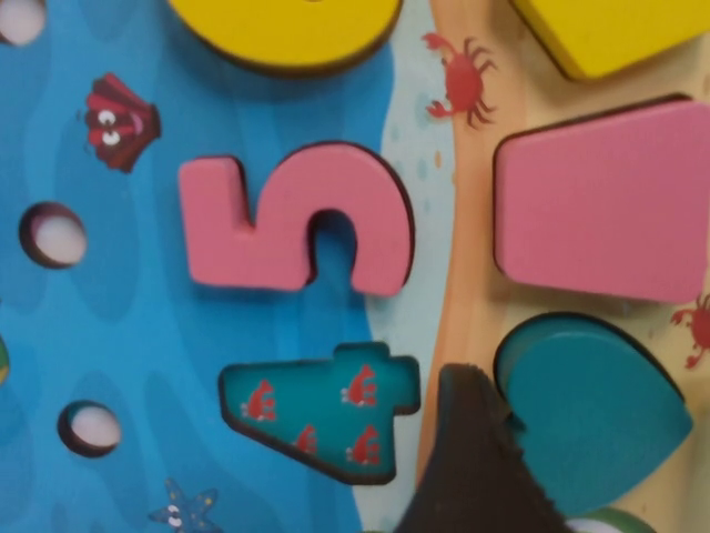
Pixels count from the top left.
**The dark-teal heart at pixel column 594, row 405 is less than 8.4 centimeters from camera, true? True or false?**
False

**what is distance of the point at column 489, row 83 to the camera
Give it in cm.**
11.1

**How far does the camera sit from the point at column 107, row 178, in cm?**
11.8

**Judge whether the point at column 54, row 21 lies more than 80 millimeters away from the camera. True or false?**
True

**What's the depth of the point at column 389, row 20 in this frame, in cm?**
10.3

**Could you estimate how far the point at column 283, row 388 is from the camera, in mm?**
129

